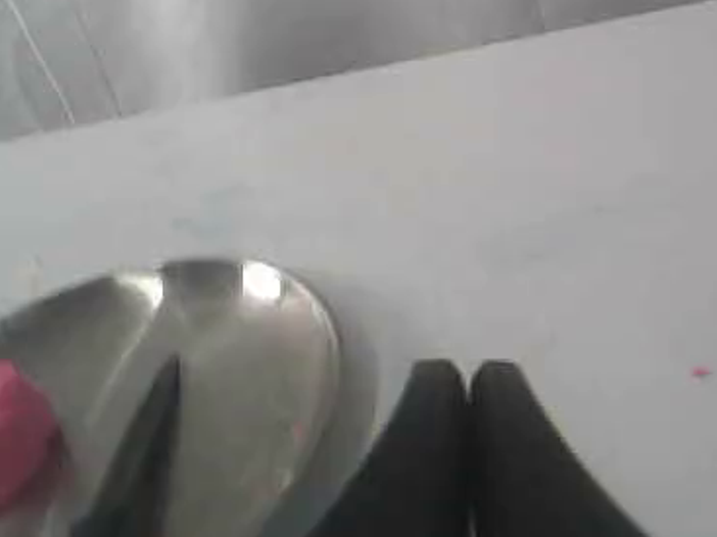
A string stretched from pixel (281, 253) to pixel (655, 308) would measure 20.7 cm.
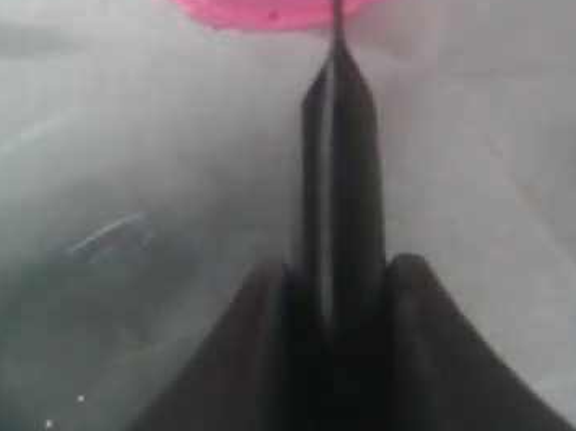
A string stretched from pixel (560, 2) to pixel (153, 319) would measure 10.2 cm.
